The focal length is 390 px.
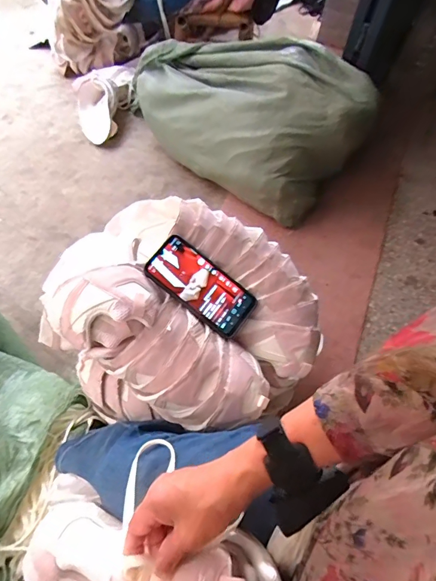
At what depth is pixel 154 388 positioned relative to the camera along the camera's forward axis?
0.557 m

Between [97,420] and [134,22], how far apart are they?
1721 millimetres

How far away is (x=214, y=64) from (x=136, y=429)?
1118 millimetres

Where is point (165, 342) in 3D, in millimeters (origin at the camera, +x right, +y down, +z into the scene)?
(-71, 71, 531)

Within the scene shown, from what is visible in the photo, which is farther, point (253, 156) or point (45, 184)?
point (45, 184)

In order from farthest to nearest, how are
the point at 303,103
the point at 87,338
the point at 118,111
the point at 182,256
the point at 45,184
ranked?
the point at 118,111
the point at 45,184
the point at 303,103
the point at 182,256
the point at 87,338

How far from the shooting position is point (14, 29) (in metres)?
1.848

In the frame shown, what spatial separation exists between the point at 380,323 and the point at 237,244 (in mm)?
621

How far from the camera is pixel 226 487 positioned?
0.310 metres

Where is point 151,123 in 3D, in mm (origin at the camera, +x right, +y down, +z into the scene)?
(-219, -545, 1279)

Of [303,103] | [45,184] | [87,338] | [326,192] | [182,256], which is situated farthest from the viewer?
[45,184]

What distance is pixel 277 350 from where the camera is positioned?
0.603 metres

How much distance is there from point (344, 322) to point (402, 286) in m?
0.228

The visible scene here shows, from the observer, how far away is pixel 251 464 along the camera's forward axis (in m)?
0.309

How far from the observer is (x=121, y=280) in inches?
20.73

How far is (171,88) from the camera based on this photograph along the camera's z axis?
3.877 feet

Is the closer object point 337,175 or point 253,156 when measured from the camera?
point 253,156

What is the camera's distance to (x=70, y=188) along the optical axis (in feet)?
4.328

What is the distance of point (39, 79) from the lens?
167.9 cm

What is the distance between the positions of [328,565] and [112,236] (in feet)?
2.025

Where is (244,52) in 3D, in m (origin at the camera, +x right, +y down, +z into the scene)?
(0.076, -0.683, 1.121)

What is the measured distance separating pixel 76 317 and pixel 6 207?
963mm
